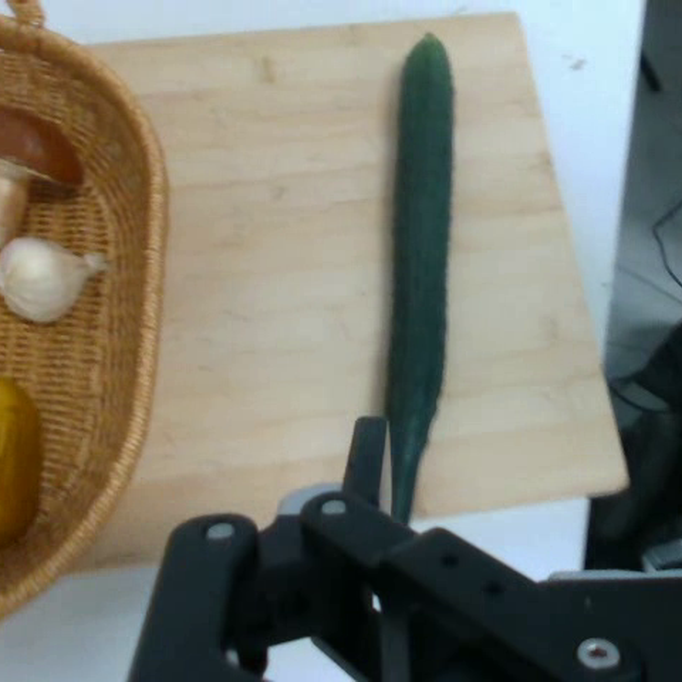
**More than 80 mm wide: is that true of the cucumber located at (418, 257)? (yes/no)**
No

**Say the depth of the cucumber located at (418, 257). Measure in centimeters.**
53 cm

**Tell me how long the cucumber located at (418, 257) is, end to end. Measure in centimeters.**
33 cm

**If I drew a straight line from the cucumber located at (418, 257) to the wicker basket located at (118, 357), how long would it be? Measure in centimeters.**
19 cm

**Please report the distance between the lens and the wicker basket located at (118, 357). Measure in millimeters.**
518 mm

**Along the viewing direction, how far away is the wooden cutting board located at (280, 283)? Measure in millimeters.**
554 mm

